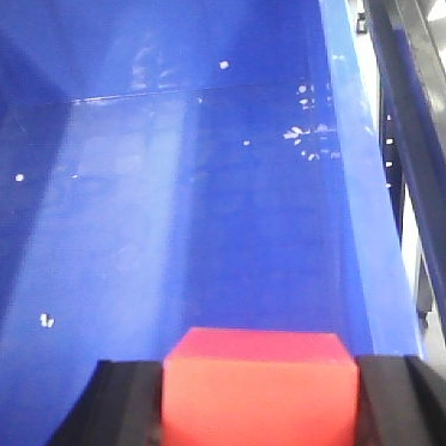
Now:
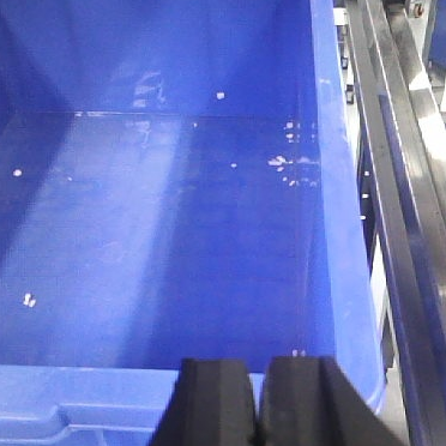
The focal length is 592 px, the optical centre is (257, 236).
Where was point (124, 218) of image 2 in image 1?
[136, 217]
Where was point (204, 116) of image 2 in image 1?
[209, 89]
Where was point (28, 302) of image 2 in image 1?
[45, 323]
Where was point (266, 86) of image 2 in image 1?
[273, 50]
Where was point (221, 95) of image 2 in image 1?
[224, 64]
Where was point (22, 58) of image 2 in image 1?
[7, 50]
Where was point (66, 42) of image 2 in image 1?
[51, 28]
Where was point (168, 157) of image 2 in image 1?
[175, 142]
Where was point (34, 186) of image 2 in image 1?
[38, 190]
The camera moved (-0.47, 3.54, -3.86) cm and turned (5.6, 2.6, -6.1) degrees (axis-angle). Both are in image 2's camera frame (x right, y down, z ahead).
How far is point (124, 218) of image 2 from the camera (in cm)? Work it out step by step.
Same point in image 1: (136, 217)
Lens distortion: small
Corrected for the turn = (136, 217) rotated by (-5.6, -2.6, 6.1) degrees = (107, 261)
Shift in y = 261 - 218 = 43 px
Pixels from centre = 261 - 236 = 25 px
Depth = (focal length * move down - pixels from centre * move ahead) / shift = (592 * 3.54 - 25 * (-3.86)) / 43 = (2095.68 - (-96.5)) / 43 = 2192.18 / 43 = 51.0 cm
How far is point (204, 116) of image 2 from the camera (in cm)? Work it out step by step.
Same point in image 1: (209, 89)
Lens distortion: small
Corrected for the turn = (209, 89) rotated by (-5.6, -2.6, 6.1) degrees = (196, 143)
Shift in y = 143 - 116 = 27 px
Pixels from centre = 143 - 236 = -93 px
Depth = (focal length * move down - pixels from centre * move ahead) / shift = (592 * 3.54 - (-93) * (-3.86)) / 27 = (2095.68 - 358.98) / 27 = 1736.7 / 27 = 64.3 cm
